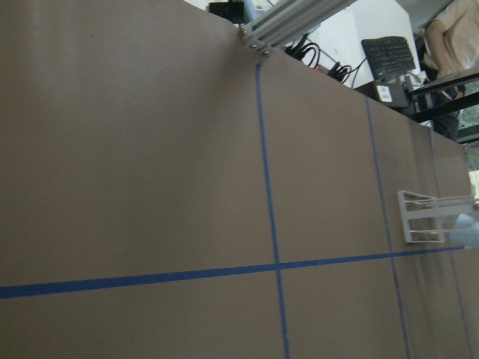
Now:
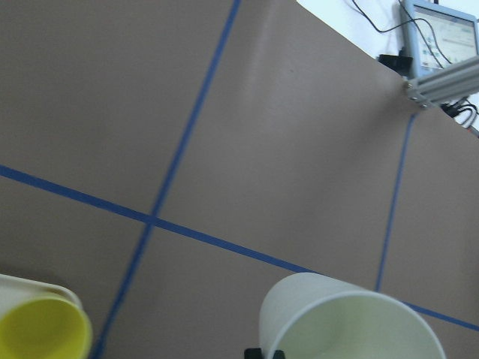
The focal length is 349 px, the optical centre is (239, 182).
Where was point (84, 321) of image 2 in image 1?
out of view
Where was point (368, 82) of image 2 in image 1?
[198, 37]
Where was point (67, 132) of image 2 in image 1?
out of view
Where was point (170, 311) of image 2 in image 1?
out of view
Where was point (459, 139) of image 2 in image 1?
[311, 81]
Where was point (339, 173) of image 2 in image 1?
[192, 151]
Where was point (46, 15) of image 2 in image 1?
out of view
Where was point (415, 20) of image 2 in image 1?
out of view
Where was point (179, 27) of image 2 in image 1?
out of view
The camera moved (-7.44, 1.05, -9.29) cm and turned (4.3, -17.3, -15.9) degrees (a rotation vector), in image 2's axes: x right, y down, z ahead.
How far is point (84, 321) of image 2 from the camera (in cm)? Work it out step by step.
Same point in image 1: out of view, so can't triangulate
Estimated depth ~ 29.3 cm
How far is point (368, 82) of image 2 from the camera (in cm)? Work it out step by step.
Same point in image 1: (198, 37)
Lens distortion: small
Without the rotation = (198, 37) rotated by (-4.3, 17.3, 15.9) degrees = (341, 72)
Shift in x = 341 - 368 = -27 px
Pixels from centre = 341 - 239 = 102 px
Depth = (focal length * move right - pixels from centre * move ahead) / shift = (349 * (-7.44) - 102 * (-9.29)) / (-27) = (-2596.56 - (-947.58)) / (-27) = -1648.98 / (-27) = 61.1 cm
